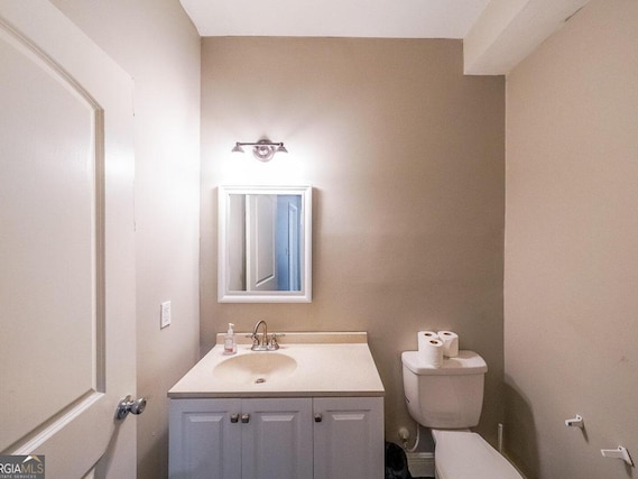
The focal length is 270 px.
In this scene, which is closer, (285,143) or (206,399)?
(206,399)

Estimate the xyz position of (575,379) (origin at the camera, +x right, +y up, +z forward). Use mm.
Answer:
(1075, -585, 1082)

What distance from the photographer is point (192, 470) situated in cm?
107

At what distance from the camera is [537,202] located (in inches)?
50.5

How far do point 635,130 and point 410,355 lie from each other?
1290mm

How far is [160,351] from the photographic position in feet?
3.91

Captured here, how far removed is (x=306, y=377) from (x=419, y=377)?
0.60 meters

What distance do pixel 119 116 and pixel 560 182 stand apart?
5.52 ft

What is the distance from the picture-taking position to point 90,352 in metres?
0.72

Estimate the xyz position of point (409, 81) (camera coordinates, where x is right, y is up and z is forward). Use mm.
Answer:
(514, 884, 1500)

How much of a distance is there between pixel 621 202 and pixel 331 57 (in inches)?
57.4

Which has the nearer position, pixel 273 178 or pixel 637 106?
pixel 637 106

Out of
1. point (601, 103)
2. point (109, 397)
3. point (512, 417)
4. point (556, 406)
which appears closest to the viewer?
point (109, 397)

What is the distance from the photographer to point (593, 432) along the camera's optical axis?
1.01 m

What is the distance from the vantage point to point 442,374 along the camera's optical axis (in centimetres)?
134

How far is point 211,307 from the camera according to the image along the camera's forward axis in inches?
61.0

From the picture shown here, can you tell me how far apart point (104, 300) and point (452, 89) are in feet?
5.96

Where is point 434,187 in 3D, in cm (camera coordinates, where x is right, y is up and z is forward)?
(66, 29, 151)

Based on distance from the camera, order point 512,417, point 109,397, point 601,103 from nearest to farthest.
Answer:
1. point 109,397
2. point 601,103
3. point 512,417

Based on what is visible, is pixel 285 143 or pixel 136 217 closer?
pixel 136 217

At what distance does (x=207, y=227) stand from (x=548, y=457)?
203 centimetres

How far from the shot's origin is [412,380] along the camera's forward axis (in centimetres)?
139

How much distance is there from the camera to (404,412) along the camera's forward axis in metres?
1.52
